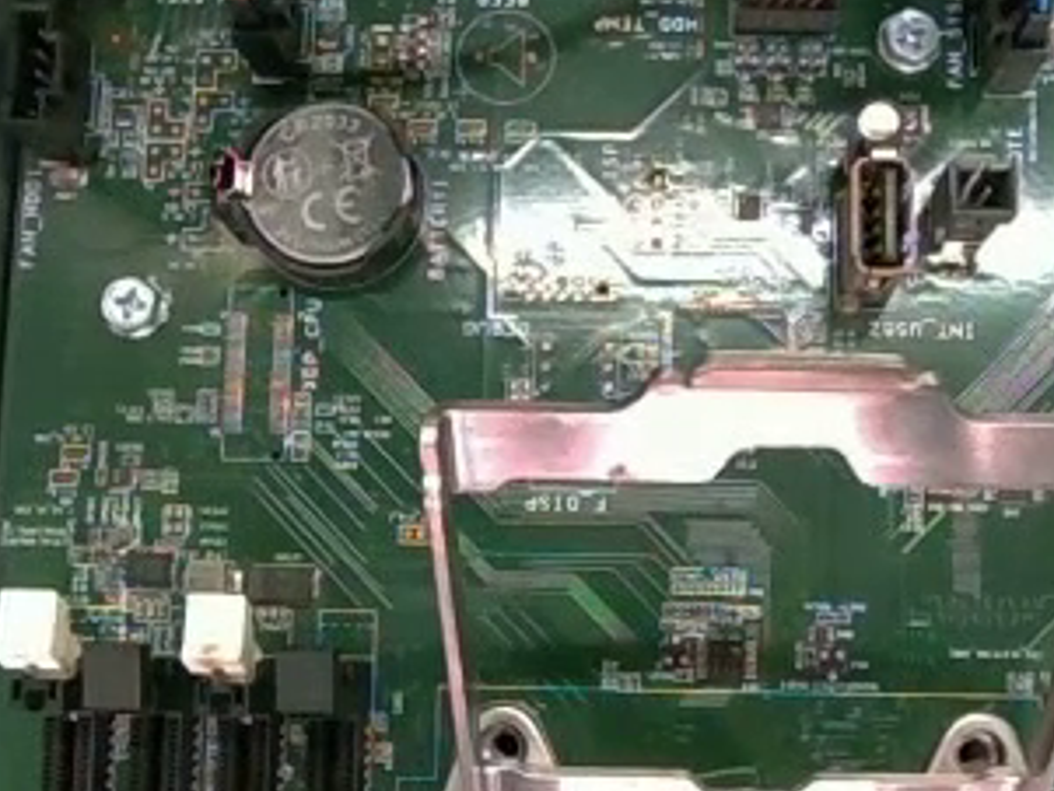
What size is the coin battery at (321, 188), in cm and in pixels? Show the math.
Actual span: about 2.3 cm
Opposite edges: (268, 126), (394, 272)
Apparent span = sqrt((394 - 268)^2 + (272 - 126)^2) = 193 px
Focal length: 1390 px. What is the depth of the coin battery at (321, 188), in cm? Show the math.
Depth = focal length * actual span / apparent span = 1390 * 2.3 / 193 = 16.6 cm
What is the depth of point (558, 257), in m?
0.17
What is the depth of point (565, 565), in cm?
16.5
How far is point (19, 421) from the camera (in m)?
0.17
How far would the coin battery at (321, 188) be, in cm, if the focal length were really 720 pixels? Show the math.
Depth = focal length * actual span / apparent span = 720 * 2.3 / 193 = 8.6 cm
